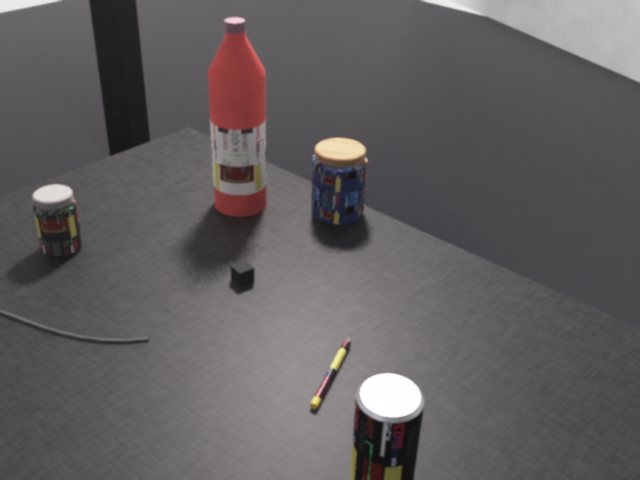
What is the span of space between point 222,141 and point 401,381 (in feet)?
1.882

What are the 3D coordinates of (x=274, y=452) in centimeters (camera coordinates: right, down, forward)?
(-5.0, 23.2, 82.0)

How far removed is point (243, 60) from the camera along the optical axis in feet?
3.676

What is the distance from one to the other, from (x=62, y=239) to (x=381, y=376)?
58.3 cm

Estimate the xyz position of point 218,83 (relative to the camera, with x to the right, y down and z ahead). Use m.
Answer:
(-0.152, -0.235, 1.129)

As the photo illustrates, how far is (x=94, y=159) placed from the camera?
11.098ft

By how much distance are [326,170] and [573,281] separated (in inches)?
69.47

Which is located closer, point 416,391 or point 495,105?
point 416,391

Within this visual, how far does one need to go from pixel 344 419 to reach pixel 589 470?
27.1cm

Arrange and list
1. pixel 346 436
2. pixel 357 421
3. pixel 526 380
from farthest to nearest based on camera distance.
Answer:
pixel 526 380, pixel 346 436, pixel 357 421

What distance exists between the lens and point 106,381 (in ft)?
2.974

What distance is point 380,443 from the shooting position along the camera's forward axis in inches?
28.29

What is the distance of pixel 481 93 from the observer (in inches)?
165.53

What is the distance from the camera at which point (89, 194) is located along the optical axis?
1292 millimetres

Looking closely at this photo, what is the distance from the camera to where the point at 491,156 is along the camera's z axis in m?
3.523

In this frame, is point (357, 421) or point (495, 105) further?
point (495, 105)

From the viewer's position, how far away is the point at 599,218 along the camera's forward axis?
10.041 ft
